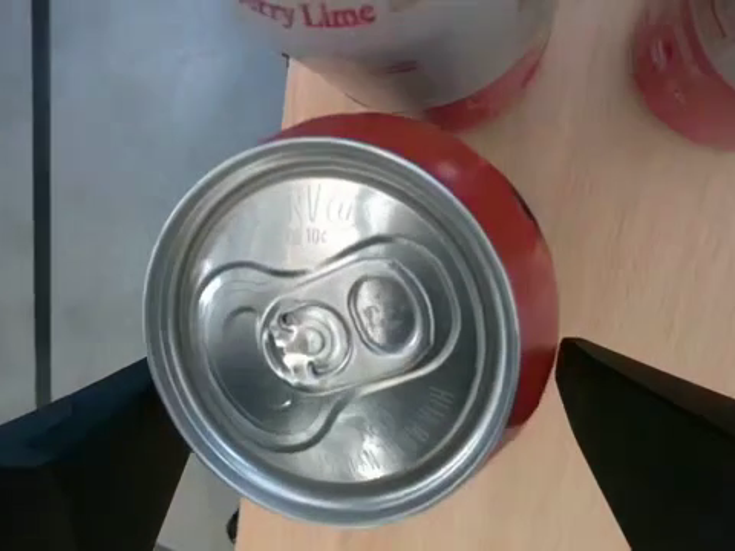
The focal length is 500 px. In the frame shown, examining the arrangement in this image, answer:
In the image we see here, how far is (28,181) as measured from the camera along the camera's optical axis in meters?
1.22

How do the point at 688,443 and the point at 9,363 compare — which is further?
the point at 9,363

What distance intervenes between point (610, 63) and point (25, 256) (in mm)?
1483

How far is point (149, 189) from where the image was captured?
3.733ft

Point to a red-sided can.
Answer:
[339, 312]

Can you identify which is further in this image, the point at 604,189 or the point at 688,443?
the point at 604,189

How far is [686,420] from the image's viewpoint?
0.07 metres

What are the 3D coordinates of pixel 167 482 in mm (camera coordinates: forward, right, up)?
(78, -33, -34)

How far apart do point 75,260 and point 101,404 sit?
135.3 centimetres

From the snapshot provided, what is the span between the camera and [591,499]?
0.18 m

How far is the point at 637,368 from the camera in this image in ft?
0.30

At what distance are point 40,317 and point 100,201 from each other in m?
0.39

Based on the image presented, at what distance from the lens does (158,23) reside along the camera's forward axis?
107.3 cm

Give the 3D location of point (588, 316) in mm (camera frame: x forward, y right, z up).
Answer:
(172, 74, -14)

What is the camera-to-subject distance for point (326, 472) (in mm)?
73

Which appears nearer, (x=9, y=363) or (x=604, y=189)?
(x=604, y=189)

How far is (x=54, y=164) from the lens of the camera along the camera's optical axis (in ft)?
3.91

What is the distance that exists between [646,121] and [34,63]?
1431mm
